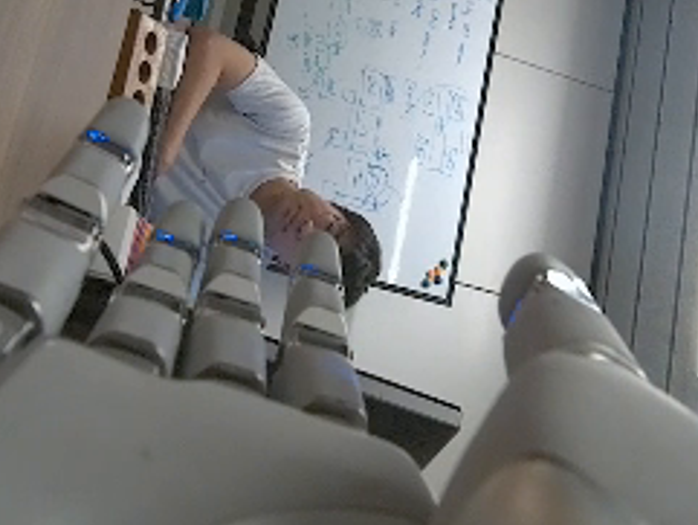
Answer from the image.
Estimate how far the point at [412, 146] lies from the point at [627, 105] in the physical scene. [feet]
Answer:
3.2
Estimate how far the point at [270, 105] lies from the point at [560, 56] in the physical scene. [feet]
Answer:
5.4
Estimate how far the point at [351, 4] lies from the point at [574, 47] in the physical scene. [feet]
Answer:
3.3
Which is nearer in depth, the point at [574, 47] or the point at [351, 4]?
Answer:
point at [351, 4]
